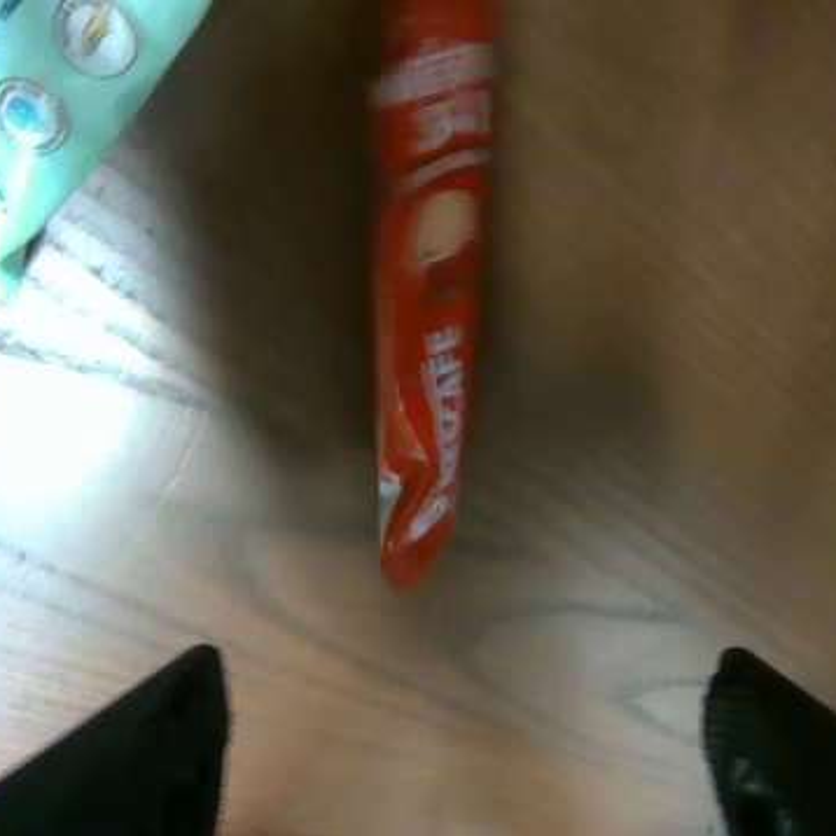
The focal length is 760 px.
the red packet at pixel <433, 101> along-axis offset from the gripper tips: 90 millimetres.
left-right and up-down from the tool axis to the red packet at pixel <433, 101>: 5 millimetres left, 63 millimetres up.
